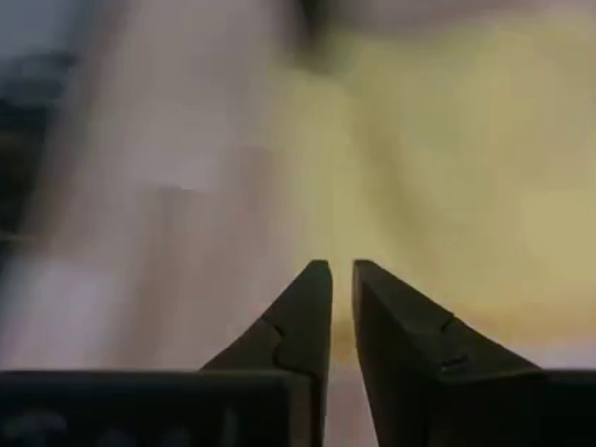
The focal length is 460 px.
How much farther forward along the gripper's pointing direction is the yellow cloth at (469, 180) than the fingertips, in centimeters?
About 10.5 centimeters.
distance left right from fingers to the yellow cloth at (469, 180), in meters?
Right: 0.069 meters.
